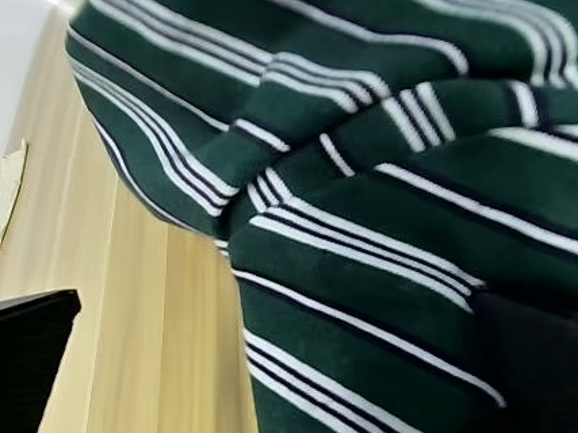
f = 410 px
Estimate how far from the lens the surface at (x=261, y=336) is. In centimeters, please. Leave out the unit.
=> 10.2
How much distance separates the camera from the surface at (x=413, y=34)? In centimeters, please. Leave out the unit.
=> 13.2
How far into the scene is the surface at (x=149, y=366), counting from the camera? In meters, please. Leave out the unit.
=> 0.194
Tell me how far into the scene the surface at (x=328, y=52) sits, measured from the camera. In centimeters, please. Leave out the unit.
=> 14.1
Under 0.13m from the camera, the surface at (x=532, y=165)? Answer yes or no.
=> yes
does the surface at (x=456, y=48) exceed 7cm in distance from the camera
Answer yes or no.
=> yes
